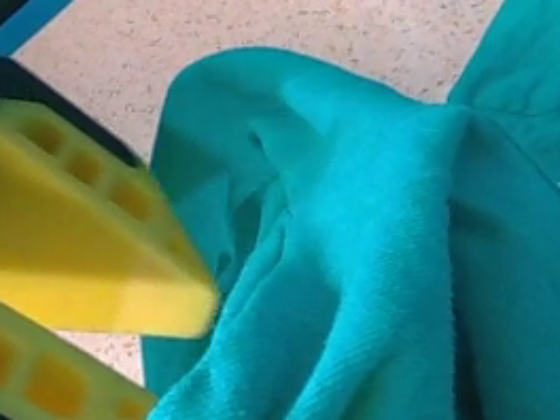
depth diff the spot at pixel 81,151 - the spot at pixel 88,393:
4.0 cm.
farther from camera (the spot at pixel 134,77 vs the spot at pixel 102,399):
The spot at pixel 134,77.
the spot at pixel 172,183 distance from viewpoint:
18.6 cm.
sensor-to-spot at pixel 56,245 distance:
16.9 cm.
the spot at pixel 418,317 camera depth:
9.2 cm.
